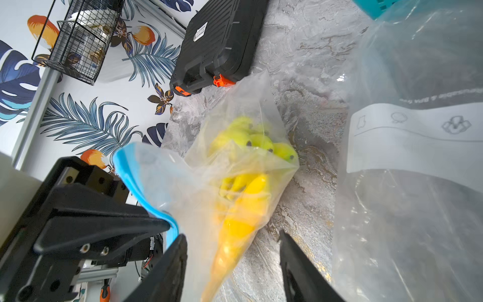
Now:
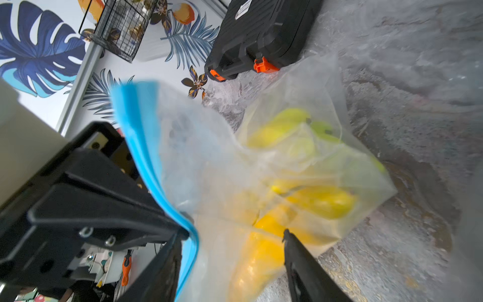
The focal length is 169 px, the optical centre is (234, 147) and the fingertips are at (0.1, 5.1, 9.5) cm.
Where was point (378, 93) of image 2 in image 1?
[302, 98]
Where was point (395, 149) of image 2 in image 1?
[314, 136]
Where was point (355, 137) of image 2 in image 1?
[288, 132]
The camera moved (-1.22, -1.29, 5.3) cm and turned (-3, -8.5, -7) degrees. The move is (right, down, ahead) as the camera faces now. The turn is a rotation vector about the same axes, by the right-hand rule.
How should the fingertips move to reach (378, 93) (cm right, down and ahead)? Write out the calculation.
Match in image 1: (302, 98)
Lens distortion: small
Without the rotation = (302, 98) rotated by (3, 8.5, 7) degrees = (341, 95)
Shift in x = 341 − 378 = -37 px
Pixels from centre = 341 − 234 = 107 px
Depth = (focal length × move right − pixels from centre × move ahead) ÷ shift = (169 × (-1.22) − 107 × 5.3) ÷ (-37) = (-206.18 − 567.1) ÷ (-37) = -773.28 ÷ (-37) = 20.9 cm
Right of the camera ≈ 17.9 cm
Down from the camera ≈ -6.3 cm
Offset = (right, down, depth) − fingertips = (17.9, -6.3, 20.9) − (0.1, 5.1, 9.5) = (17.8, -11.4, 11.4) cm
Is that point where the fingertips would close? no
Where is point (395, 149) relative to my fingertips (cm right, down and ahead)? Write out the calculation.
Match in image 1: (314, 136)
Lens distortion: small
Without the rotation = (314, 136) rotated by (3, 8.5, 7) degrees = (349, 138)
Shift in x = 349 − 395 = -46 px
Pixels from centre = 349 − 234 = 115 px
Depth = (focal length × move right − pixels from centre × move ahead) ÷ shift = (169 × (-1.22) − 115 × 5.3) ÷ (-46) = (-206.18 − 609.5) ÷ (-46) = -815.68 ÷ (-46) = 17.7 cm
Right of the camera = (x − centre x) × depth ÷ focal length = (395 − 234) × 17.7 ÷ 169 = 16.9 cm
Down from the camera = (y − centre y) × depth ÷ focal length = (149 − 147) × 17.7 ÷ 169 = 0.2 cm
Offset = (right, down, depth) − fingertips = (16.9, 0.2, 17.7) − (0.1, 5.1, 9.5) = (16.8, -4.9, 8.2) cm
Is that point where the fingertips would close? no
